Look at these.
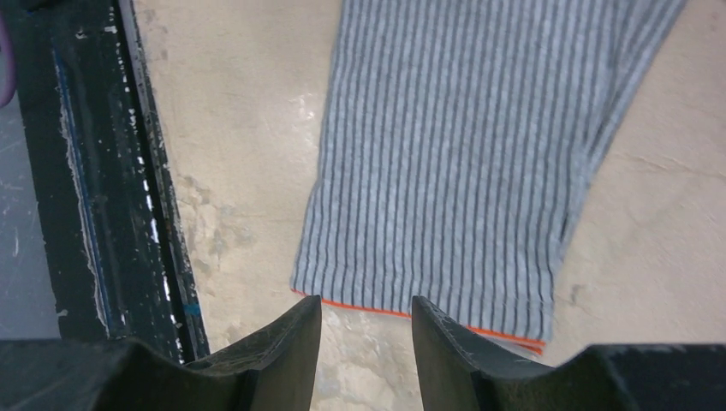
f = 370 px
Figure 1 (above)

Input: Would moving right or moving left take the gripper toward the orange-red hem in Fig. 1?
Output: right
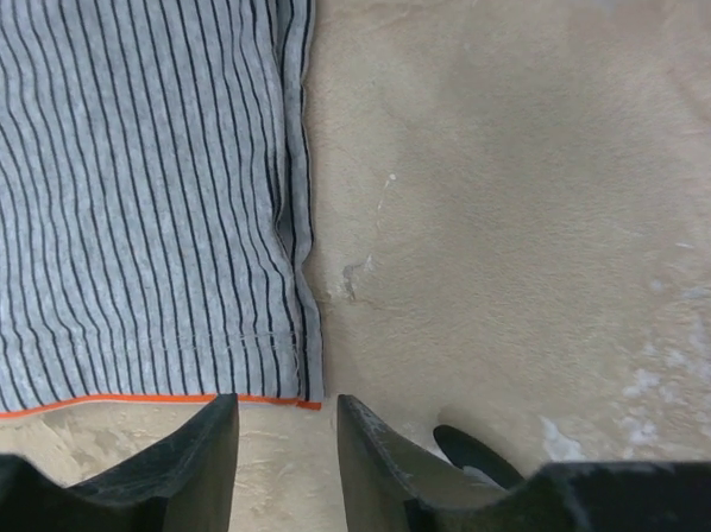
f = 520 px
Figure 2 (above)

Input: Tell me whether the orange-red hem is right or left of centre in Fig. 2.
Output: left
